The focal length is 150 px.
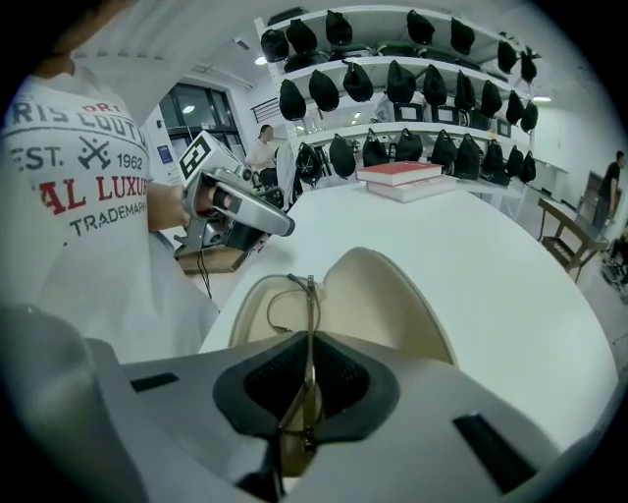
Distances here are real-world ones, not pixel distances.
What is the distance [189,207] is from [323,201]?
375 millimetres

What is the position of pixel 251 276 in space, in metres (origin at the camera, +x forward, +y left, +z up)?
(0.238, 0.106, -0.037)

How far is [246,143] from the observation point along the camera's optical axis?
4.64m

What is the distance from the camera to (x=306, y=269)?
0.725 ft

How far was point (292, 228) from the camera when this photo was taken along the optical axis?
7.17 inches

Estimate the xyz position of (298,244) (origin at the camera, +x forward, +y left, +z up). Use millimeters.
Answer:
(283, 31, 20)

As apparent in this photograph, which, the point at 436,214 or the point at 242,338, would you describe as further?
the point at 436,214

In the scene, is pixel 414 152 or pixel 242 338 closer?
pixel 242 338

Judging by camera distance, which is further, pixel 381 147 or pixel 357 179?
pixel 381 147

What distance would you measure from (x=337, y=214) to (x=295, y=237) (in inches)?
4.82

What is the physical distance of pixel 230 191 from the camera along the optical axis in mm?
160

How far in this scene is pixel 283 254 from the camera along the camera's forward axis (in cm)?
26.6

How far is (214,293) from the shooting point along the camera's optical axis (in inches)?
55.01

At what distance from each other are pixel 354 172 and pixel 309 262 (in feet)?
2.86

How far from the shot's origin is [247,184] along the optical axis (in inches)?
8.48

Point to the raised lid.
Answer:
(387, 305)

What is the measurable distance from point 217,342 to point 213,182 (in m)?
0.21

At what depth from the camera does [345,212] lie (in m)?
0.35
